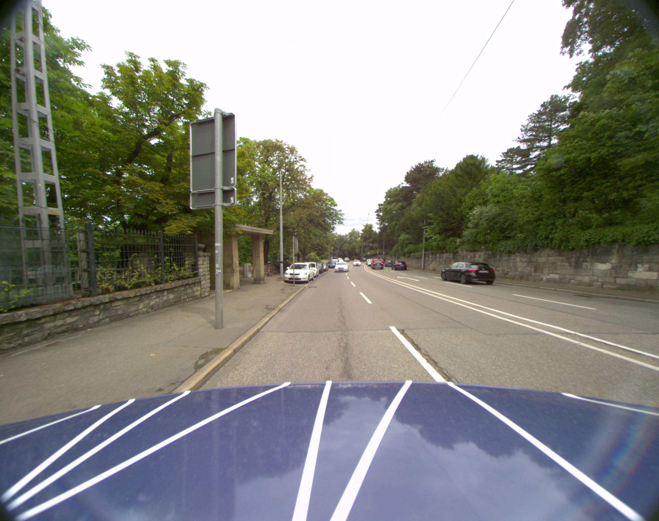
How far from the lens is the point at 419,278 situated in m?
24.5

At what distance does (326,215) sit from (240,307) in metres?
21.5

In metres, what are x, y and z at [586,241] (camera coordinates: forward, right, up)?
(11.11, 12.10, 0.90)

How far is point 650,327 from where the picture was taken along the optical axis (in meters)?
6.26

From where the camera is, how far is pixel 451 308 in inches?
349

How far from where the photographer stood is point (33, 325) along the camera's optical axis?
3.82 m

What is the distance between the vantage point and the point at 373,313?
27.6ft

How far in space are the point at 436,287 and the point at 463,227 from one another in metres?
9.33

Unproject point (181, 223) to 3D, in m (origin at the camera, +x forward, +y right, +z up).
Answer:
(8.51, -5.33, 1.34)

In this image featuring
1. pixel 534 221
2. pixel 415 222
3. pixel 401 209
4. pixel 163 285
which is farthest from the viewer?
pixel 401 209

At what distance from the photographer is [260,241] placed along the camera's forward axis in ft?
48.0

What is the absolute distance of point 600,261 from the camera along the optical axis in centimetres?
1077

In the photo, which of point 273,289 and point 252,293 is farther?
point 273,289

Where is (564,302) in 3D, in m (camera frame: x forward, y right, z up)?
(10.07, 10.05, -1.81)

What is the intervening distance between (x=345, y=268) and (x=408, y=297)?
2267cm

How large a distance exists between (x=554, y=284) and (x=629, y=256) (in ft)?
11.8

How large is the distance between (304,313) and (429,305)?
204 inches

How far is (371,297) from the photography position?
12.3 metres

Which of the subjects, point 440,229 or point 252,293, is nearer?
point 252,293

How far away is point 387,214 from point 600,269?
54208mm

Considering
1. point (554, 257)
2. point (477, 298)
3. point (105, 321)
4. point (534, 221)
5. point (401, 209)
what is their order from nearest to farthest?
point (105, 321)
point (477, 298)
point (554, 257)
point (534, 221)
point (401, 209)

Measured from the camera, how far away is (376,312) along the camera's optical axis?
838cm

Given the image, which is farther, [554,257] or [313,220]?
[313,220]
